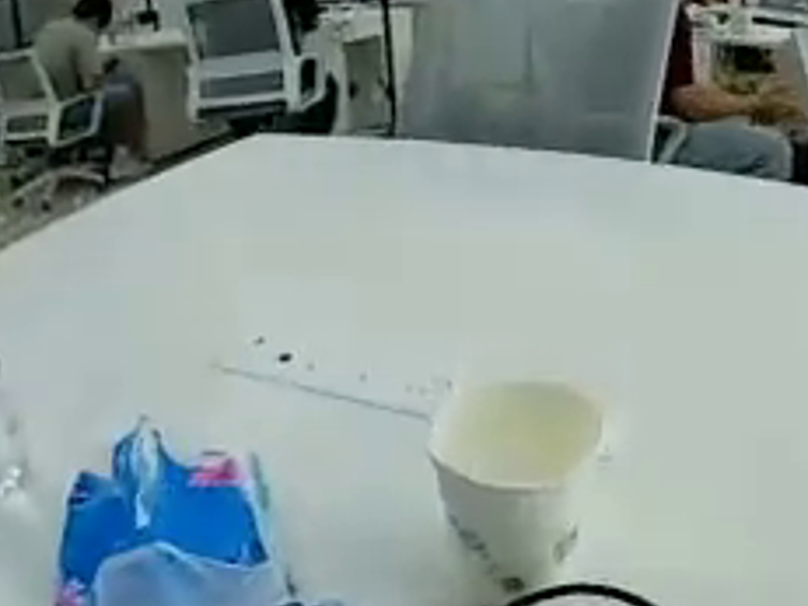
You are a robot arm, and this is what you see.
Turn this photo 90° to the right: does the paper cup at 515,450 end up above or below the blue tissue pack at 141,590? Answer: Below
If the image were rotated 180 degrees, which side of the blue tissue pack at 141,590 would the paper cup at 515,450 be on, right or left? Answer: Left
If fog creeps into the image from the bottom edge, which of the blue tissue pack at 141,590 or the paper cup at 515,450 is swallowed first? Answer: The blue tissue pack
